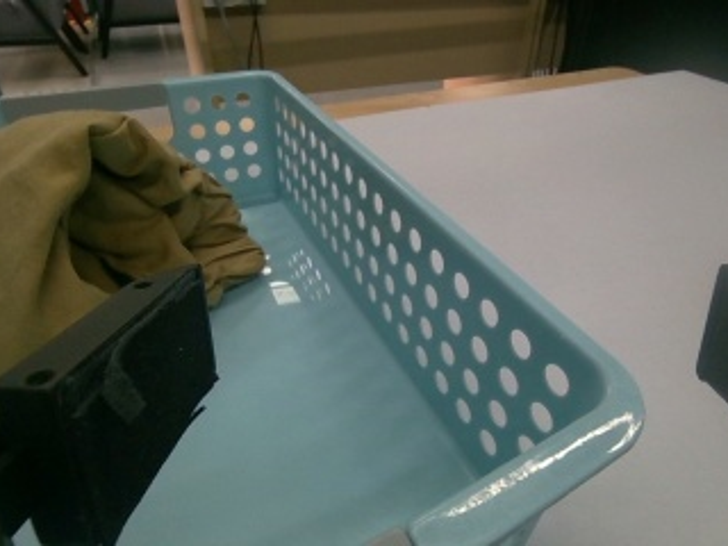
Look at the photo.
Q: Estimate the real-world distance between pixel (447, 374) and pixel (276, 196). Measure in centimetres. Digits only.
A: 21
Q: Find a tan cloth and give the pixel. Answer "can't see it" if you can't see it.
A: (23, 228)
